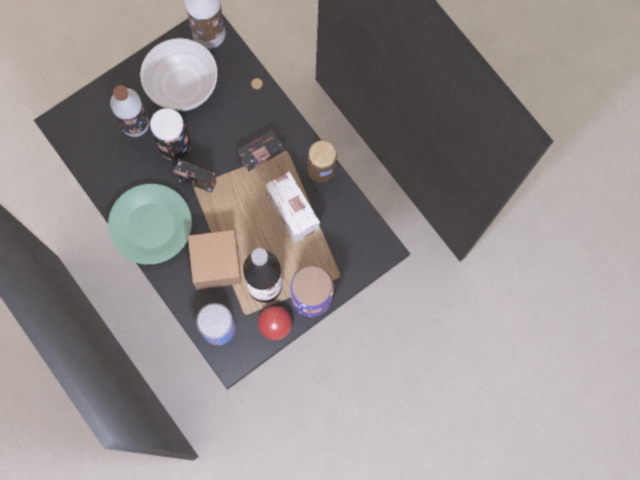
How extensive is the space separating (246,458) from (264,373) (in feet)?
0.864

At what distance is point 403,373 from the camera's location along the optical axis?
9.988 feet

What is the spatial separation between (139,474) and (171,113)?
1338 mm

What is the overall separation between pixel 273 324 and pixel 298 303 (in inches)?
3.30

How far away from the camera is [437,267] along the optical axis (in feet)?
10.255

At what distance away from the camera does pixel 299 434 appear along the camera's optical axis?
9.823 ft

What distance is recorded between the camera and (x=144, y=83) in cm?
218.9

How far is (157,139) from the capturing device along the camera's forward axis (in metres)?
2.082

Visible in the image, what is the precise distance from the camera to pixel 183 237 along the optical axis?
2143 mm

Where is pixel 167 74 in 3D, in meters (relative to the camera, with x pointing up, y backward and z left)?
(0.381, -2.244, 0.351)

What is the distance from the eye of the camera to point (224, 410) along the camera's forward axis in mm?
3006

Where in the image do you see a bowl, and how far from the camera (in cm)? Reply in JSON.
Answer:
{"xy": [179, 74], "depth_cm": 224.6}

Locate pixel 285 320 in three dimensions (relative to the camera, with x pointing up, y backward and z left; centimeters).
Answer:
(-17.0, -206.1, 7.3)

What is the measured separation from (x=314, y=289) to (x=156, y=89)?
0.616m

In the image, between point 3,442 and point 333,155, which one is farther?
point 3,442

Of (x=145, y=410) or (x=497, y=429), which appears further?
(x=497, y=429)

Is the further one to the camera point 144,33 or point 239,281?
point 144,33

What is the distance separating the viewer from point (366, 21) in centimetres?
249.4
